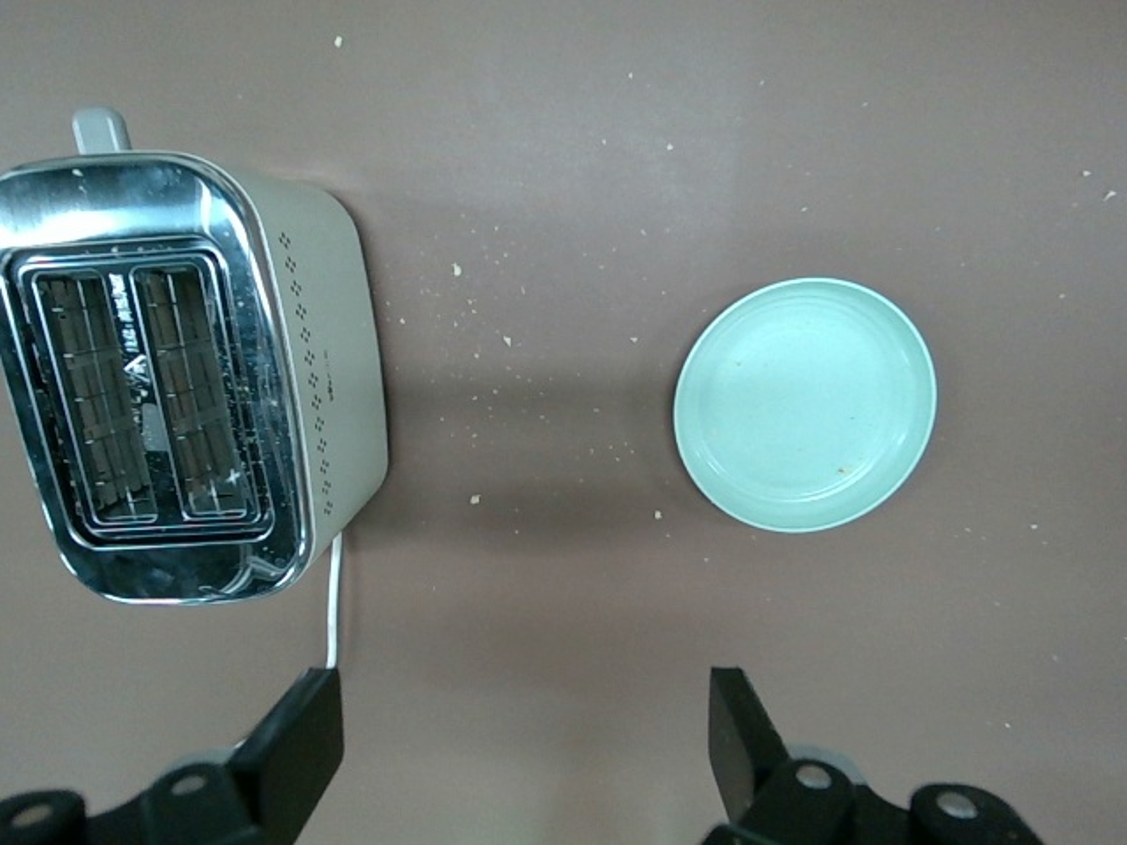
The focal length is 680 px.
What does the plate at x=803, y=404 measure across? The plate at x=803, y=404: about 0.199m.
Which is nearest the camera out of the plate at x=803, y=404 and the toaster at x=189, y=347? The toaster is in front.
